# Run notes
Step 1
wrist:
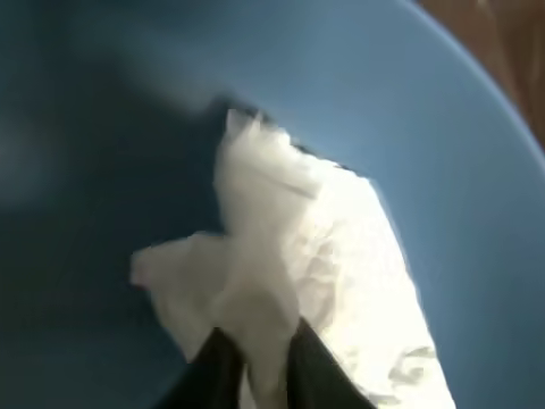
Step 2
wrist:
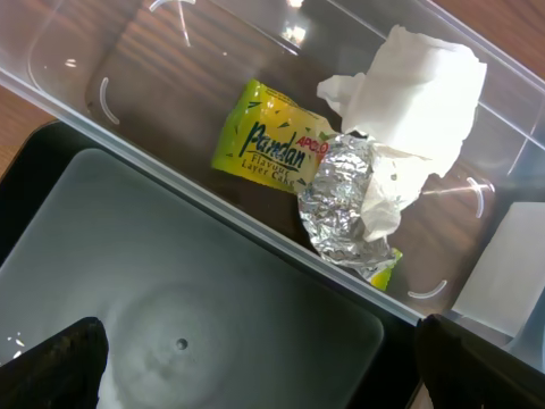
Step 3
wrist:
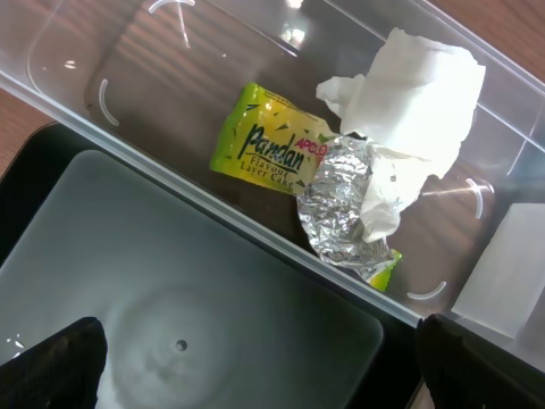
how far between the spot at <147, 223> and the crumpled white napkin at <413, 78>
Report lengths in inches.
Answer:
About 7.0 inches.
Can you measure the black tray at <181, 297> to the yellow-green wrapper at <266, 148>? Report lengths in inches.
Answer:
About 4.4 inches.
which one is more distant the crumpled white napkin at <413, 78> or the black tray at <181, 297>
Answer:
The black tray.
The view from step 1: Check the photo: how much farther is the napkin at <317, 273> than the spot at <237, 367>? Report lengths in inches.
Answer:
About 1.0 inches.
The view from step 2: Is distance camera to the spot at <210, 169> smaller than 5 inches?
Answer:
No.
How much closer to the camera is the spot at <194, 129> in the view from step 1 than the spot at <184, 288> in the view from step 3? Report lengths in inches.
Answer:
5.4 inches.
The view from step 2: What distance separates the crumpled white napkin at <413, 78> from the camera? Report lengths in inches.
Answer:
About 7.3 inches.
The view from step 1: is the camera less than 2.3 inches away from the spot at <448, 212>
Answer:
No.
